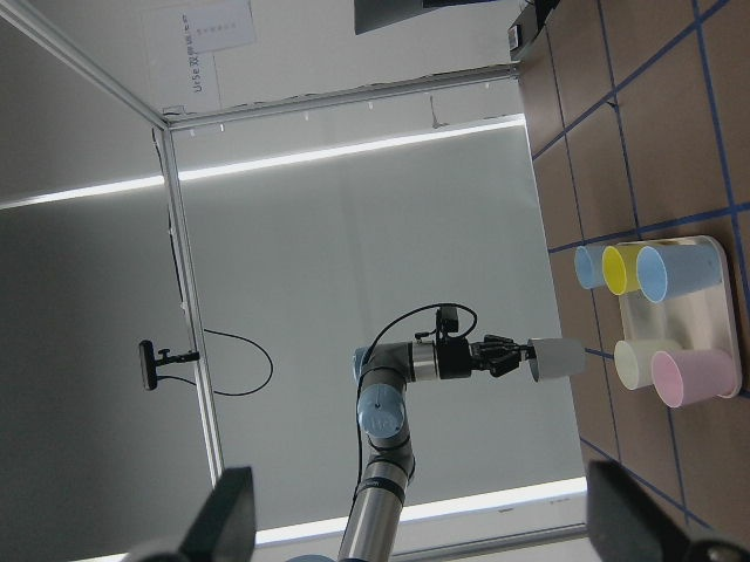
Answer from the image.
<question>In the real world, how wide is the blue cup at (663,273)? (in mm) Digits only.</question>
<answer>64</answer>
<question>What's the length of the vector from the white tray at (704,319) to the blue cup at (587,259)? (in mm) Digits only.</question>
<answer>232</answer>
